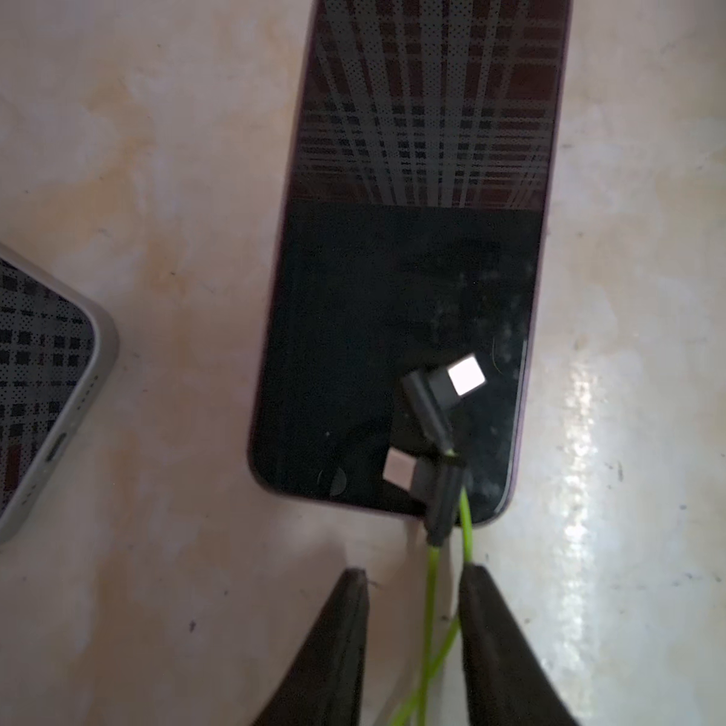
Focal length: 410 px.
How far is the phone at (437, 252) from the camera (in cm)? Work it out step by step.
True size ~ 7.2 cm
Edge pixels: (280, 232), (539, 265)
Size in pixels = sqrt((539 - 280)**2 + (265 - 232)**2) = 261 px
Distance = focal length * true size / size in pixels = 410 * 7.2 / 261 = 11.3 cm
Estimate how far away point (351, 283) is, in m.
0.112
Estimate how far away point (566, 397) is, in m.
0.114
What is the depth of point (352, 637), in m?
0.080
